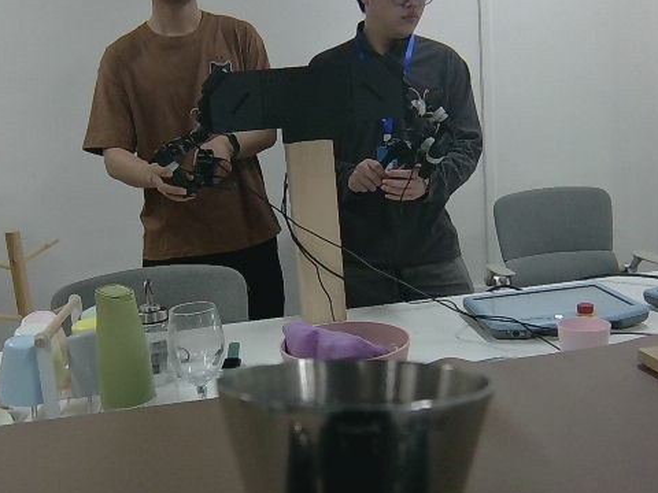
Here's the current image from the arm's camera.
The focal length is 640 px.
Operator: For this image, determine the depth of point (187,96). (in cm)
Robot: Approx. 170.0 centimeters
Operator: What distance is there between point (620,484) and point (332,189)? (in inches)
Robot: Approx. 36.1 inches
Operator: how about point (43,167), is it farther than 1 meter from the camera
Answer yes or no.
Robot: Yes
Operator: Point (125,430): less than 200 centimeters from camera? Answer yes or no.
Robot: Yes
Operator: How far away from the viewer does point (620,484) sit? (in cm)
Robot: Approx. 52.2 centimeters
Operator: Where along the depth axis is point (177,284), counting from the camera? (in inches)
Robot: Approx. 57.3 inches
